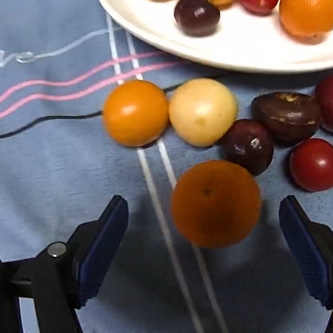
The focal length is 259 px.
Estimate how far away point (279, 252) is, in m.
0.131
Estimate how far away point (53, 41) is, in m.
0.186
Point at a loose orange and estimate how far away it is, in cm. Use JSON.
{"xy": [215, 202], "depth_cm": 11.2}
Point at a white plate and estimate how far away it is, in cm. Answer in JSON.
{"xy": [245, 53], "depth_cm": 17.3}
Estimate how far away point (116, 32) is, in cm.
18.5
